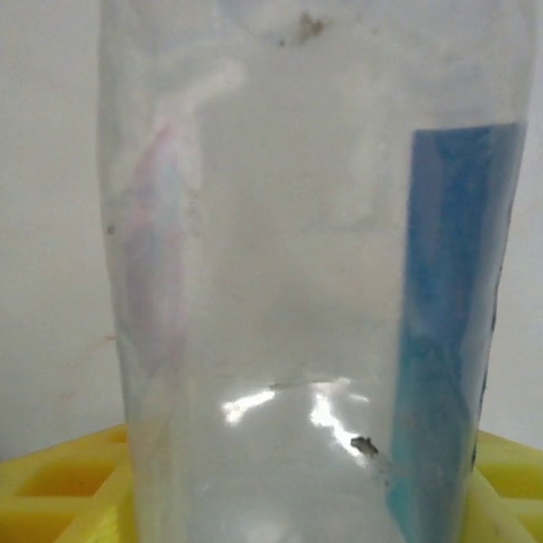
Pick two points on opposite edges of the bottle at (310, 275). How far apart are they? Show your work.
True span ≈ 16.8 cm
Edges: (110, 275), (501, 275)
Apparent span = 501 − 110 = 391 px
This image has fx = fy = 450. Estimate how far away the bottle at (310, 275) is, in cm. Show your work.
Distance from the camera = focal length × true span / apparent span = 450 × 16.8 / 391 = 19.3 cm
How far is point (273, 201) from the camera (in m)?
0.194
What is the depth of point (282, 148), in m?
0.191
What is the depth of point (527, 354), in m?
0.182
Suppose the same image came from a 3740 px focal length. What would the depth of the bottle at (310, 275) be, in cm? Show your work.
Distance from the camera = focal length × true span / apparent span = 3740 × 16.8 / 391 = 160.7 cm
